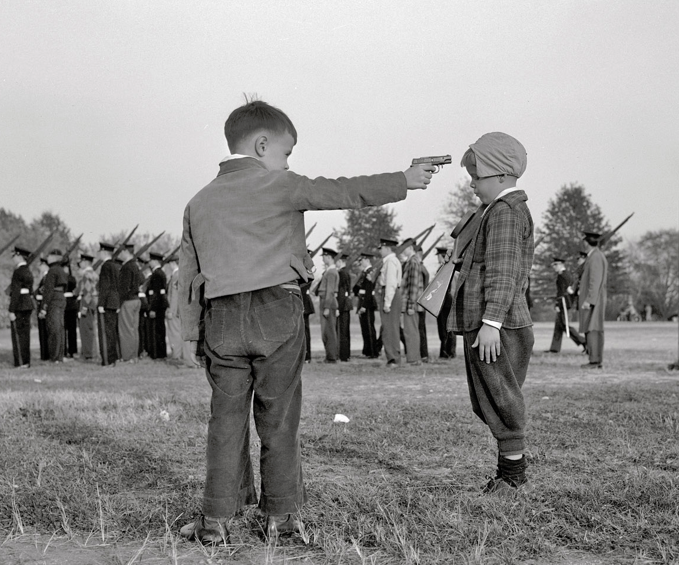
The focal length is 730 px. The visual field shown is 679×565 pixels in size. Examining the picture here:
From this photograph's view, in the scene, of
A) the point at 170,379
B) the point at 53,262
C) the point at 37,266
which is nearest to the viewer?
the point at 170,379

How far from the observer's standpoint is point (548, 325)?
36.0 m

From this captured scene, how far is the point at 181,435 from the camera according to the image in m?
5.77

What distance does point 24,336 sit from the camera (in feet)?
46.2

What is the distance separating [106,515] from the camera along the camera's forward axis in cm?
349

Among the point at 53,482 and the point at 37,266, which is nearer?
the point at 53,482

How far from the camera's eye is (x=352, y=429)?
232 inches

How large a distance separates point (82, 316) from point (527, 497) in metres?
14.5

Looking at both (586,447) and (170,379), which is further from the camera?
(170,379)

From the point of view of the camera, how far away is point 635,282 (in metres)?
68.0

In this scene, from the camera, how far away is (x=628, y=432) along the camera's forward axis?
18.3ft

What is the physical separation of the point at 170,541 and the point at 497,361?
181 cm

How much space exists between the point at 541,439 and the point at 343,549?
283cm

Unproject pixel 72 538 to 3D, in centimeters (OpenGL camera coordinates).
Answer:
(-118, -113, -325)

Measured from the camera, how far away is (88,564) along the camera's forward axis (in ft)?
9.52

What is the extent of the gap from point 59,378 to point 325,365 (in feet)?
15.7

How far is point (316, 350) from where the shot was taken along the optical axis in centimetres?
1898

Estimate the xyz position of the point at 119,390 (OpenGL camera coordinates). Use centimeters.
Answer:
(-276, -136, -922)

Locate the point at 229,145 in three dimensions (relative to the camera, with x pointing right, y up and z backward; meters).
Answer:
(-0.53, 0.66, -3.53)

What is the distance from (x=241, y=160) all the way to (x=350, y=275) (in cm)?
1263

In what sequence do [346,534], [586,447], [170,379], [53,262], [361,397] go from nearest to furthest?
[346,534] < [586,447] < [361,397] < [170,379] < [53,262]

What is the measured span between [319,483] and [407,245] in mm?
10666

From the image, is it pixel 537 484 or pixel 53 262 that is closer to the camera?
pixel 537 484
